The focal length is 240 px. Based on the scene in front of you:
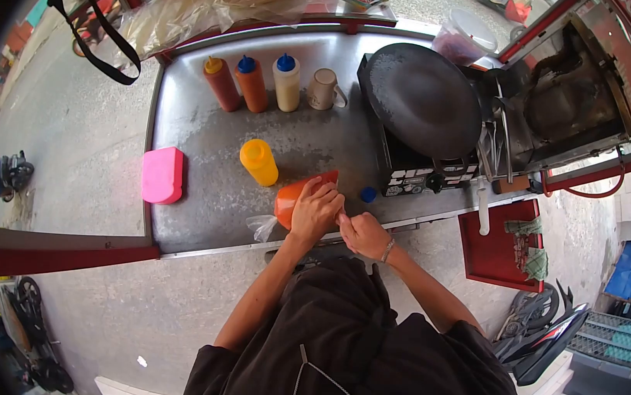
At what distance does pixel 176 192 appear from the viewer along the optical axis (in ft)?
1.794

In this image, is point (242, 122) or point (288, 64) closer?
point (288, 64)

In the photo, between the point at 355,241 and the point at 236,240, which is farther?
the point at 236,240

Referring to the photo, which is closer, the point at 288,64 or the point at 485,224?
the point at 288,64

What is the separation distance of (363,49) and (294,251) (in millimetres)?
719

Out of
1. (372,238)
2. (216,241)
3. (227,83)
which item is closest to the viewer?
(372,238)

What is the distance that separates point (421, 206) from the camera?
0.616m

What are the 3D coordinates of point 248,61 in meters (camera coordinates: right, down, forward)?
(-0.145, -0.286, 0.430)

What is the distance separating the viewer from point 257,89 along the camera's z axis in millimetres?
528

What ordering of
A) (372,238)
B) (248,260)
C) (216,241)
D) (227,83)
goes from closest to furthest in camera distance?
(372,238)
(227,83)
(216,241)
(248,260)

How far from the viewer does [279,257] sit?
17.39 inches

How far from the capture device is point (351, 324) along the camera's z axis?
28.8 cm

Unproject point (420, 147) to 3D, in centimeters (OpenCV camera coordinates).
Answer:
(22.7, -11.2, 47.5)

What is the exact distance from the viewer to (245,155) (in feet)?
1.371

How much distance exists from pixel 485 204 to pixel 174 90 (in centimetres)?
103.2

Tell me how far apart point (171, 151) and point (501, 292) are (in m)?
2.285

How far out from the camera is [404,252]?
402mm

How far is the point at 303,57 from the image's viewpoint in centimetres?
67.0

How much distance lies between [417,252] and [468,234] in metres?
0.421

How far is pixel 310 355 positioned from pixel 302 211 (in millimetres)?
283

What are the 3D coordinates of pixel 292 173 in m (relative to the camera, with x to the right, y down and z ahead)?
(-0.059, -0.062, 0.600)

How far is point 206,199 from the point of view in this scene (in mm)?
578

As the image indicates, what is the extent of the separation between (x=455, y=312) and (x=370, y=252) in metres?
0.207
